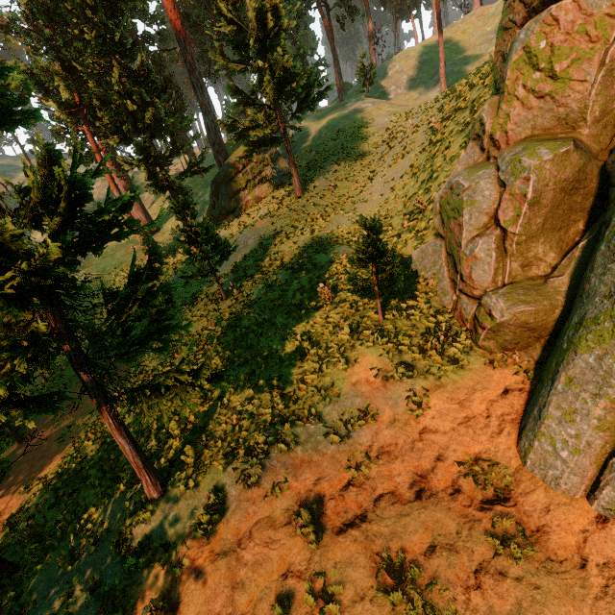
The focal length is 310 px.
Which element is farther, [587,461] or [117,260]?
[117,260]

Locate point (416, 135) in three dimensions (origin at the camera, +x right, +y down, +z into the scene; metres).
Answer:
(7.77, -12.29, 21.91)

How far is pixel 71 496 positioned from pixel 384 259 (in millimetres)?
13781

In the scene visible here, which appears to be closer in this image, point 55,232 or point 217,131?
point 55,232

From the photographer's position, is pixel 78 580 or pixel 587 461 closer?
pixel 587 461

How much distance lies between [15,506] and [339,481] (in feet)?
47.8

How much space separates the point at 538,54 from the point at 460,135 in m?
5.86

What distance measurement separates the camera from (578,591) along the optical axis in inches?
192

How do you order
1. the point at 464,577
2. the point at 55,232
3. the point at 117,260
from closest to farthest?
the point at 464,577 → the point at 55,232 → the point at 117,260

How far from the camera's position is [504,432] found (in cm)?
724

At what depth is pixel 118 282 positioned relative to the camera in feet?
102

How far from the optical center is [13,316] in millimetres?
5227

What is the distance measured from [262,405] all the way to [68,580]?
22.7 ft

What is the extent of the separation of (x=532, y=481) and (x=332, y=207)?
20.2m

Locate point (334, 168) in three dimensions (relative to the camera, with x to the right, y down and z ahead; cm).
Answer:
(248, -1258, 2786)

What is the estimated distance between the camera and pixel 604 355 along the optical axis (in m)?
5.64

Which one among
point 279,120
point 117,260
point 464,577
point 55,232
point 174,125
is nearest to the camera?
point 464,577

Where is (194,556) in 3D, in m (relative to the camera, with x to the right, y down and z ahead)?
(-2.70, 5.96, 7.36)

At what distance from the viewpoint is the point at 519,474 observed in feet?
21.3

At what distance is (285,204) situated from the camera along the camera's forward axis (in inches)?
1039

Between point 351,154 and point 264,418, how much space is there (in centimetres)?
2693

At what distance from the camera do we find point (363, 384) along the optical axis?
364 inches

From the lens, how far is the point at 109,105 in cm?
2420
